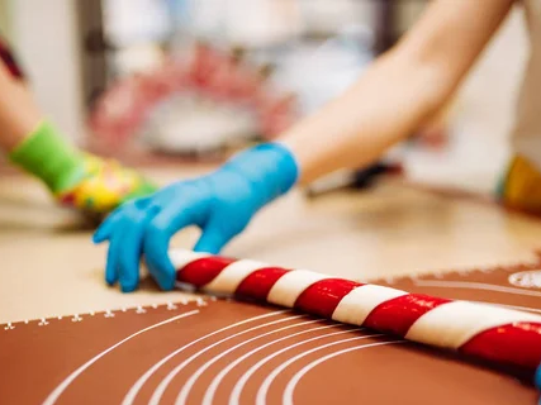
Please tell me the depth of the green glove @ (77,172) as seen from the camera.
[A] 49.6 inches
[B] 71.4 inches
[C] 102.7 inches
[A]

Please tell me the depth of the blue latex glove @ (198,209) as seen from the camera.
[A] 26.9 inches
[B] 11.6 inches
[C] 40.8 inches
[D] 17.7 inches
[C]

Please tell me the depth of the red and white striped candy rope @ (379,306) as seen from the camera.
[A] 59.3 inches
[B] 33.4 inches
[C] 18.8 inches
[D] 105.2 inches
[B]

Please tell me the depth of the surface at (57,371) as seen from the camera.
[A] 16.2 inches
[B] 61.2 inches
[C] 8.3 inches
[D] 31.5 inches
[D]

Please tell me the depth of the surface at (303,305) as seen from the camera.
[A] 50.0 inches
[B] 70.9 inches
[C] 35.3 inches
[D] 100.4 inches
[C]

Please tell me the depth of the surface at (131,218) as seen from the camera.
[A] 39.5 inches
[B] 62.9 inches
[A]

